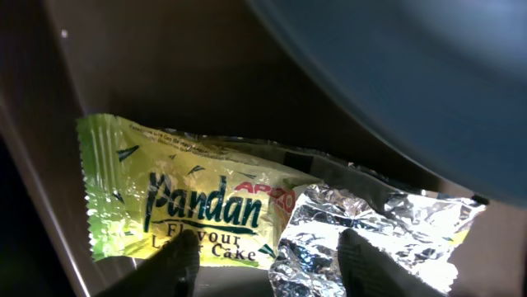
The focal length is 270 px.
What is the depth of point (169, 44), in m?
0.082
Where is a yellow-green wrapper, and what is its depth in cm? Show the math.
Location: (170, 185)
Edges: (85, 186), (295, 197)
Size in the image = √((295 - 85)² + (197 - 186)²) = 210 px
Actual size ≈ 6.7 cm
Distance from the camera = focal length × actual size / size in the image = 270 × 6.7 / 210 = 8.6 cm
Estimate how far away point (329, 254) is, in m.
0.090
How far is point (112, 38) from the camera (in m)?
0.081
